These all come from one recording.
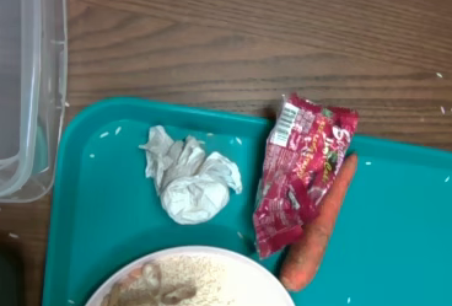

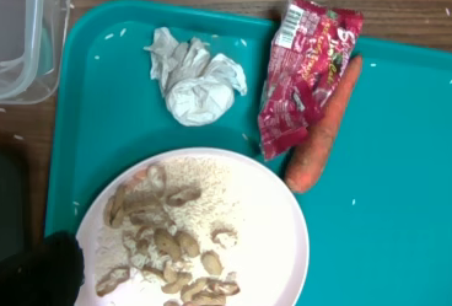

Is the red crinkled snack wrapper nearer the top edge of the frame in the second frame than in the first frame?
yes
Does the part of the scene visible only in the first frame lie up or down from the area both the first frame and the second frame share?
up
